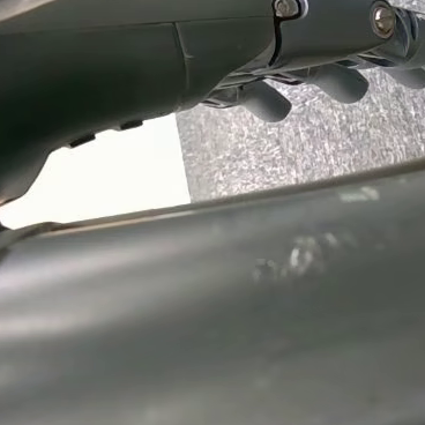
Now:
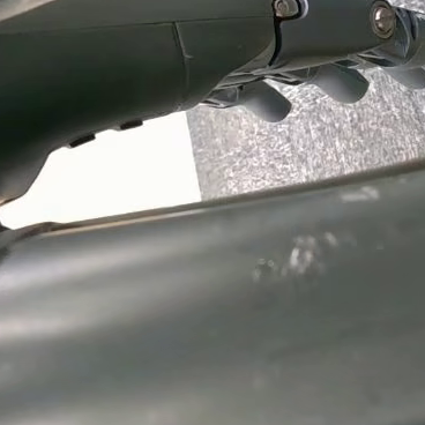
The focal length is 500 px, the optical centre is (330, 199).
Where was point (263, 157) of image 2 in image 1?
[253, 160]
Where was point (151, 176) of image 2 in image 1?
[140, 179]
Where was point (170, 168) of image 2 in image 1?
[159, 171]
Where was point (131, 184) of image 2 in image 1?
[119, 187]
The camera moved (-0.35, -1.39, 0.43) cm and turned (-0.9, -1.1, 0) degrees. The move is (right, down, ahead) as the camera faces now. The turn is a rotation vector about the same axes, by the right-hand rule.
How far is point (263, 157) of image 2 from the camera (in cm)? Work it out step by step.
Same point in image 1: (253, 160)
Lens distortion: small
Without the rotation = (253, 160) rotated by (0.9, 1.1, 0) degrees = (263, 152)
Shift in y = 152 - 157 = -5 px, too small to triangulate
Depth by eye ~ 134.1 cm
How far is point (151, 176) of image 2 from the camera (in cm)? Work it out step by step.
Same point in image 1: (140, 179)
Lens distortion: small
Without the rotation = (140, 179) rotated by (0.9, 1.1, 0) degrees = (151, 171)
Shift in y = 171 - 176 = -5 px, too small to triangulate
Depth by eye ~ 140.0 cm
